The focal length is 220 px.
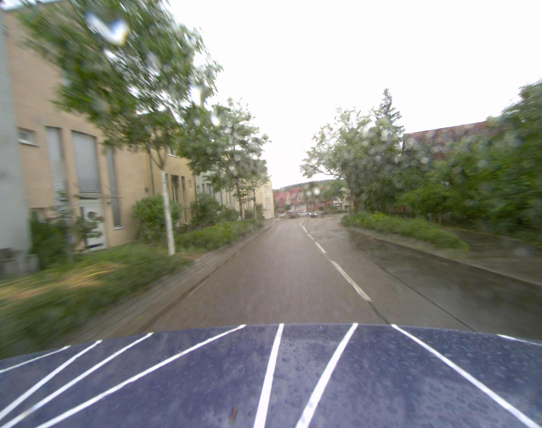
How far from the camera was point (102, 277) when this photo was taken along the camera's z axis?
3.41 meters

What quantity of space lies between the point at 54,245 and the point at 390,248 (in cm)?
1176

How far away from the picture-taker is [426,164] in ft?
72.6

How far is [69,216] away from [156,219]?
3450 millimetres

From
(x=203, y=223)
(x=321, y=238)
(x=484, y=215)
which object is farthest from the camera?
(x=203, y=223)

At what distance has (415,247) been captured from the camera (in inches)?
320

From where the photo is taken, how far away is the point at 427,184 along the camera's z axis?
18294 mm

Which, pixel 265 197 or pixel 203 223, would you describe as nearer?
pixel 203 223

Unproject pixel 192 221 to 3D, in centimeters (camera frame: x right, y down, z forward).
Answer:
(-681, 62, 1969)

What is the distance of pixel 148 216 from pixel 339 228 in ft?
54.8

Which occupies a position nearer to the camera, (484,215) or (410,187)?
(484,215)

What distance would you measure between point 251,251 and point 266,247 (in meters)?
1.10

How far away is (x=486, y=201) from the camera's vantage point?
854cm

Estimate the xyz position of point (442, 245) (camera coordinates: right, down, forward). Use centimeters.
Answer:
(561, 102, 682)

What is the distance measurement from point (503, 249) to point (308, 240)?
27.5 ft

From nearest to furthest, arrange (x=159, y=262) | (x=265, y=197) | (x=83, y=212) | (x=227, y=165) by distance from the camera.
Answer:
1. (x=159, y=262)
2. (x=83, y=212)
3. (x=227, y=165)
4. (x=265, y=197)

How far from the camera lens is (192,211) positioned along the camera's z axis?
64.7 ft

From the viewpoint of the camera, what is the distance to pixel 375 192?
2139 centimetres

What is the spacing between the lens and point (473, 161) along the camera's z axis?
31.7 ft

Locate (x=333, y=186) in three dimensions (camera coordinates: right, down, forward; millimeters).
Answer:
(17638, -7612, 59925)

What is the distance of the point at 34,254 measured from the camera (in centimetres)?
619

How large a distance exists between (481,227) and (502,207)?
2.52m

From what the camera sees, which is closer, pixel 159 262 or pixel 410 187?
pixel 159 262
